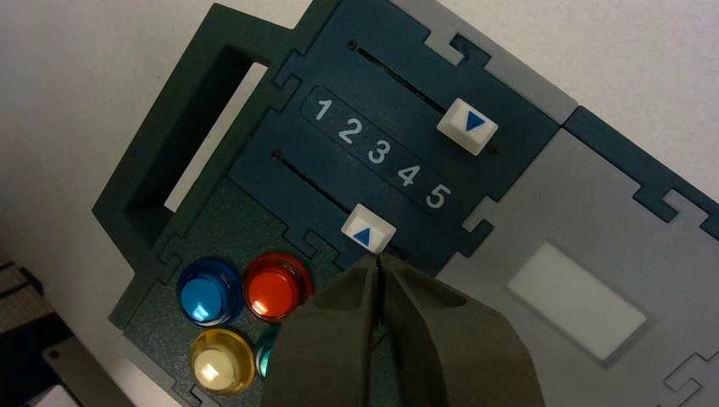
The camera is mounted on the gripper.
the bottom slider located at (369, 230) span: 0.019m.
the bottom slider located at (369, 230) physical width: 0.014m.
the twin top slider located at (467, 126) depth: 0.127m.
